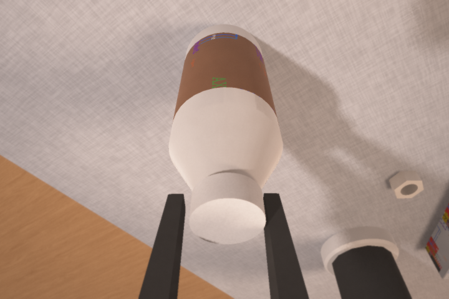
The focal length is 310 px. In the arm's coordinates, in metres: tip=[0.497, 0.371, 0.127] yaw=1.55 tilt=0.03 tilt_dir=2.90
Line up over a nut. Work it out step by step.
Nut: pixel (405, 180)
Where the gripper would land: (223, 149)
Gap right in the picture: about 0.174 m
Gap up in the picture: about -0.102 m
Picture right, in the arm's axes = (cos(yaw), sin(yaw)) = (cos(1.55), sin(1.55)) = (0.021, 1.000)
Picture up, in the arm's axes = (-sin(yaw), cos(yaw)) = (-1.000, 0.021)
Move = gap right * picture right + gap up * picture up = 0.174 * (0.021, 1.000) + (-0.102) * (-1.000, 0.021) = (0.106, 0.172) m
Goal = tip + move = (0.497, 0.371) + (0.106, 0.172) = (0.603, 0.543) m
Distance to move = sqrt(0.106^2 + 0.172^2) = 0.202 m
Lined up already (within 0.02 m)? 0.202 >= 0.02, so no
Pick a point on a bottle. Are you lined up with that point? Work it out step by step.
Bottle: pixel (225, 134)
Where the gripper would land: (223, 149)
Gap right in the picture: about 0.000 m
Gap up in the picture: about 0.032 m
Picture right, in the arm's axes = (cos(yaw), sin(yaw)) = (cos(1.55), sin(1.55)) = (0.021, 1.000)
Picture up, in the arm's axes = (-sin(yaw), cos(yaw)) = (-1.000, 0.021)
Move = gap right * picture right + gap up * picture up = 0.000 * (0.021, 1.000) + 0.032 * (-1.000, 0.021) = (-0.032, 0.001) m
Goal = tip + move = (0.497, 0.371) + (-0.032, 0.001) = (0.465, 0.372) m
Distance to move = sqrt((-0.032)^2 + 0.001^2) = 0.032 m
Lined up (within 0.02 m)? 0.032 >= 0.02, so no
